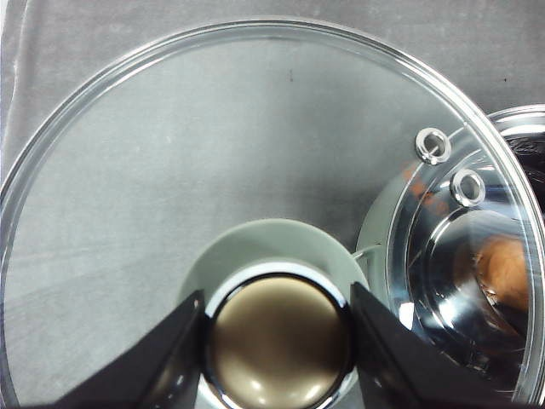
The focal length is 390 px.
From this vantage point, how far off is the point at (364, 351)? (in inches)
3.7 inches

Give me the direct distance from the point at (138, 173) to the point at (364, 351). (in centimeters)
39.0 centimeters

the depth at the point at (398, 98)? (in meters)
0.433 meters

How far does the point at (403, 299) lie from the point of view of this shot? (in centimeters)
26.4 centimeters

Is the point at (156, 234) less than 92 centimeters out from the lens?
yep

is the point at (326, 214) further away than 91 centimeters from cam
nope

